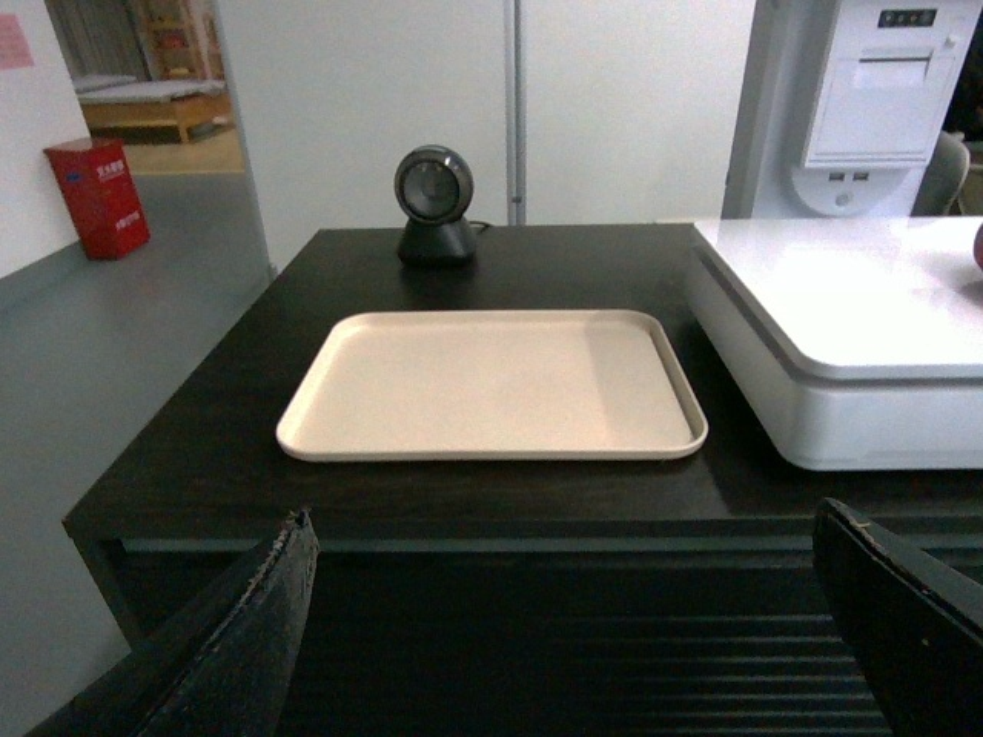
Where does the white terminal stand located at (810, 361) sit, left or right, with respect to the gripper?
Right
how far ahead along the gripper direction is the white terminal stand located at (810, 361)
23.3 cm
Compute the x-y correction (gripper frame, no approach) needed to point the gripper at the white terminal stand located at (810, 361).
Right: 16.6 cm / down: 9.8 cm
